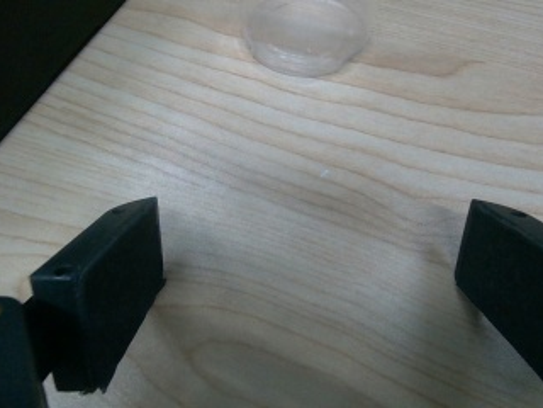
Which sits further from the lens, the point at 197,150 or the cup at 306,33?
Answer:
The cup at 306,33.
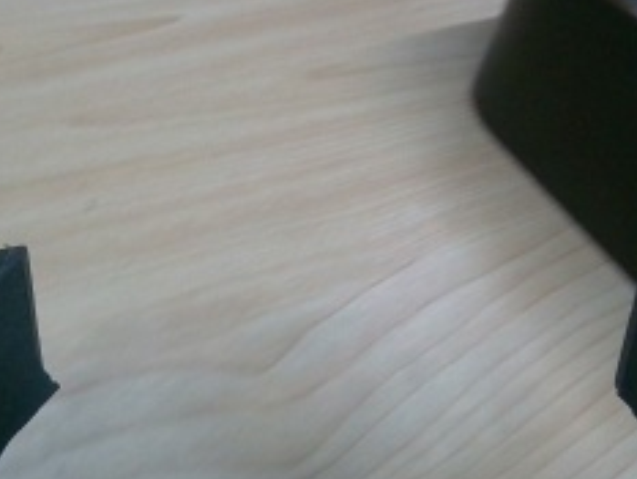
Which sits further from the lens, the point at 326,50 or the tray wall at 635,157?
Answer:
The point at 326,50.
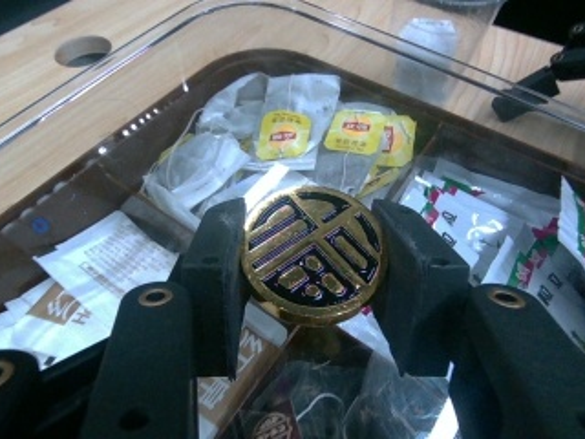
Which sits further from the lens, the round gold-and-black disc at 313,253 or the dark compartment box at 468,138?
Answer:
The dark compartment box.
